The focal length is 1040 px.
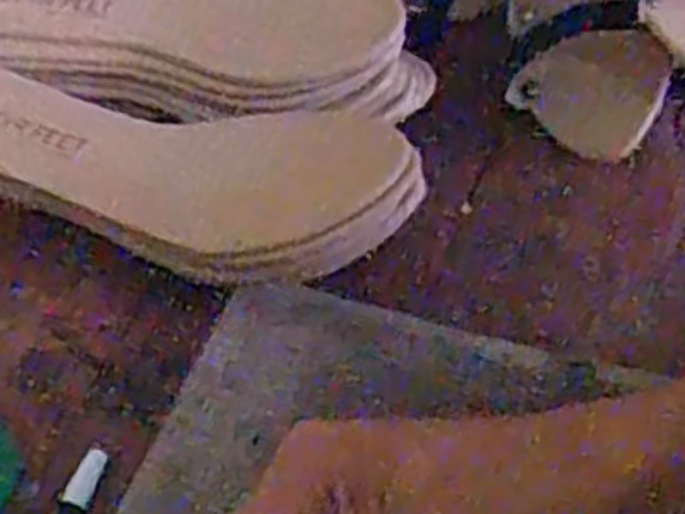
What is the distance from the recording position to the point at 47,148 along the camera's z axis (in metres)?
0.475

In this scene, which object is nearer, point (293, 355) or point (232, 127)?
point (293, 355)

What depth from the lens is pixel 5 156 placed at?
47.4 cm

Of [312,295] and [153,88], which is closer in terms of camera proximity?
[312,295]

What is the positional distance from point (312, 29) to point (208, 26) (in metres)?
0.052

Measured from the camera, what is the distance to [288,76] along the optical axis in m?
0.461

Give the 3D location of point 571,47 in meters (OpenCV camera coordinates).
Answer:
(0.105, -0.096, 0.475)

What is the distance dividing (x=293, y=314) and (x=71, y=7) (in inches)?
7.87

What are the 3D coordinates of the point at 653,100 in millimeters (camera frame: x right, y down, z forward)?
(140, -71, 463)

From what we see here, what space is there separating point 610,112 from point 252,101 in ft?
0.532

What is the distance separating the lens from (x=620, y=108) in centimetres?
47.1

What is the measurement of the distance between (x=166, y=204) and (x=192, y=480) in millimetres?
126

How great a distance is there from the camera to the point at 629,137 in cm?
47.3

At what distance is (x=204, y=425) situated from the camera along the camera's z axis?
395 millimetres

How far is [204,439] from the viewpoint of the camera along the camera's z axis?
390 millimetres

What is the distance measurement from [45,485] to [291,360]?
100 mm

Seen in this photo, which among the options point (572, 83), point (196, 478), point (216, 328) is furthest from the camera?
point (572, 83)

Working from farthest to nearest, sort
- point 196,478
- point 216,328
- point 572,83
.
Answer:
point 572,83 > point 216,328 > point 196,478

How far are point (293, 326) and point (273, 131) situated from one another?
0.088 meters

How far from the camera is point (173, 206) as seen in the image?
44.9cm

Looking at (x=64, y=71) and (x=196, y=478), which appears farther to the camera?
(x=64, y=71)

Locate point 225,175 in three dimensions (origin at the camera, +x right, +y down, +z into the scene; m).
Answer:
(-0.049, -0.034, 0.446)

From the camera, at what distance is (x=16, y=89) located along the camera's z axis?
0.492 metres
